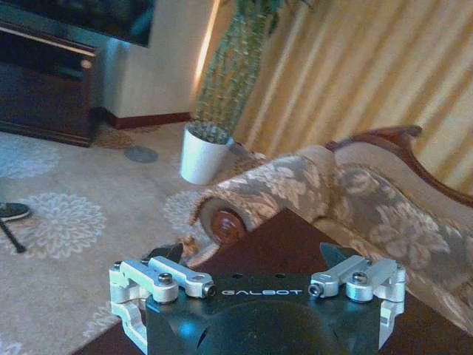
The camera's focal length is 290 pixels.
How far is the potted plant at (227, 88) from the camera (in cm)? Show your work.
Physical span: about 29.4 cm
Endpoints: (204, 79), (248, 96)
Apparent span = sqrt((248 - 204)^2 + (96 - 79)^2) = 47 px
Depth = focal length * physical span / apparent span = 290 * 29.4 / 47 = 181.4 cm
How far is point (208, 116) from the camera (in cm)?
196.4
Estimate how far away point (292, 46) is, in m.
2.13
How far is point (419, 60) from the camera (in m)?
1.74
